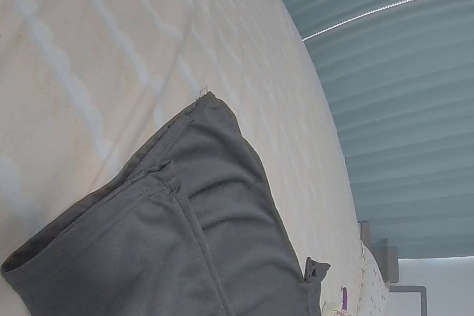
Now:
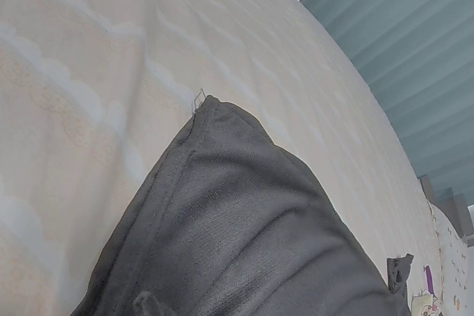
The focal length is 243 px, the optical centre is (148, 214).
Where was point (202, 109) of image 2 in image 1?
[203, 98]
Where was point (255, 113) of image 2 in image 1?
[235, 112]
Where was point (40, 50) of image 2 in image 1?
[117, 23]
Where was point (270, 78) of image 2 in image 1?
[253, 94]
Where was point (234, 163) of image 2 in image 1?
[214, 136]
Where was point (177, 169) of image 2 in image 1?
[182, 127]
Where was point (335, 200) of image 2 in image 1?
[274, 192]
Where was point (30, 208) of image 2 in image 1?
[101, 116]
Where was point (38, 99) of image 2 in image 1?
[113, 55]
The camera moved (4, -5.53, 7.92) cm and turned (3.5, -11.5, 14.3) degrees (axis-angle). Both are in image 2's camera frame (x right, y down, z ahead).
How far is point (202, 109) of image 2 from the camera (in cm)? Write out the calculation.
Match in image 1: (203, 98)
Lens distortion: too large to triangulate
Depth by eye ≈ 16.8 cm
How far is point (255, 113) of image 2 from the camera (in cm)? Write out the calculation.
Match in image 1: (235, 112)
Lens distortion: too large to triangulate
Depth by eye ≈ 20.8 cm
